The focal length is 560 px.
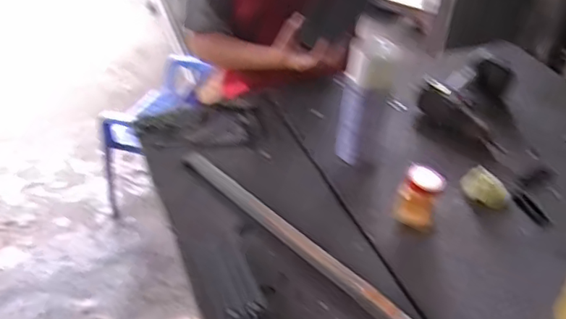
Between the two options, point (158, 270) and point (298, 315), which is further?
point (158, 270)

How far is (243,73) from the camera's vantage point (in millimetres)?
1221

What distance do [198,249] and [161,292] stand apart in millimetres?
1273

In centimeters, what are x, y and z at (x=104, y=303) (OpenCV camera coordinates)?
(-62.1, 50.0, 195.6)

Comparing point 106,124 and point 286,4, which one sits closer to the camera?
point 286,4

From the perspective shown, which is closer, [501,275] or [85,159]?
[501,275]

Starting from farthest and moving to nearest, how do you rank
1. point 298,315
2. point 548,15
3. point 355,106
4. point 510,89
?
point 548,15 > point 510,89 > point 355,106 > point 298,315

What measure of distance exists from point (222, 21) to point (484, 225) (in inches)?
25.71

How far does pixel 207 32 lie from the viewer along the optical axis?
1163mm

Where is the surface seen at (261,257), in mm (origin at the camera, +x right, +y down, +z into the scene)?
(-29, 134, 767)

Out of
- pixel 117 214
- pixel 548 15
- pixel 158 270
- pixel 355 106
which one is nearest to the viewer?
pixel 355 106

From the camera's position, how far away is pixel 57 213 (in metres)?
2.318

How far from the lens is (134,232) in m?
2.369

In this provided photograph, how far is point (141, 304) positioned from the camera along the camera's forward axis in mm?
1936

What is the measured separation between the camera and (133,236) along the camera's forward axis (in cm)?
236.5

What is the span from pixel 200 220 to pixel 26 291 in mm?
1455

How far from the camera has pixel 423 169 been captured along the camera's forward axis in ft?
2.592

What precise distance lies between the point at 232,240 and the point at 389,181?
273 mm

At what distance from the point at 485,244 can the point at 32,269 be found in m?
1.780

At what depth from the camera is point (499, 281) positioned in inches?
28.97

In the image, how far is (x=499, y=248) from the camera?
0.774 m

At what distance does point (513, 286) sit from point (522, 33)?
1555 mm

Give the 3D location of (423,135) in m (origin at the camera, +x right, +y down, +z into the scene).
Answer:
(0.264, -0.045, 1.052)
